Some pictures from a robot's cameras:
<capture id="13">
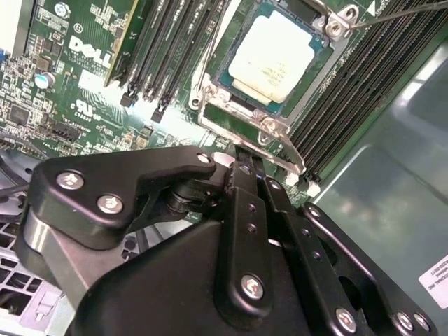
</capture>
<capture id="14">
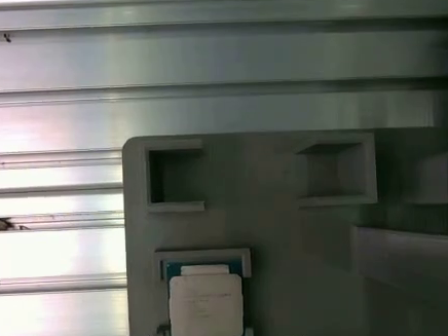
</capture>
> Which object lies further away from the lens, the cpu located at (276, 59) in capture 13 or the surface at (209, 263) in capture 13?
cpu located at (276, 59) in capture 13
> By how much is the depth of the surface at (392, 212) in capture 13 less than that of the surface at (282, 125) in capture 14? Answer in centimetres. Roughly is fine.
11
